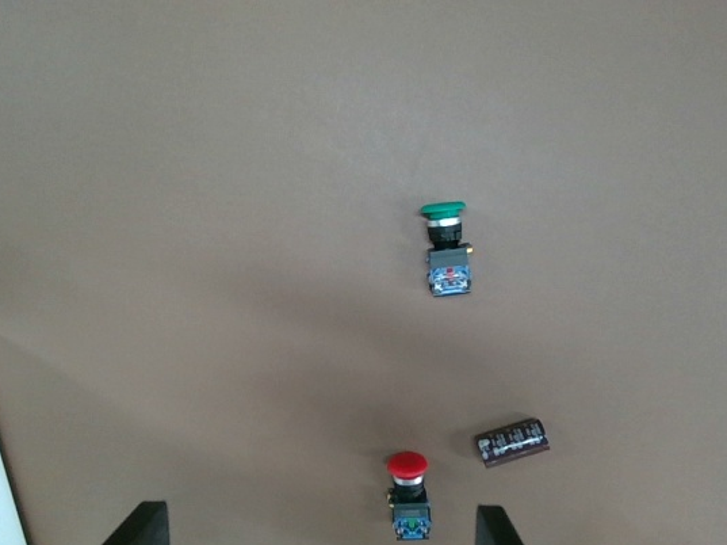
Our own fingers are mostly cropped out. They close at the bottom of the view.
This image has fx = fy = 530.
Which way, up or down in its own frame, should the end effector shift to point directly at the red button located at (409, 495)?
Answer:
Down
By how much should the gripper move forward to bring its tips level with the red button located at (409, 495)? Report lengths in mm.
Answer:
313 mm
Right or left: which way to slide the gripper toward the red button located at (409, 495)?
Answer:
Right
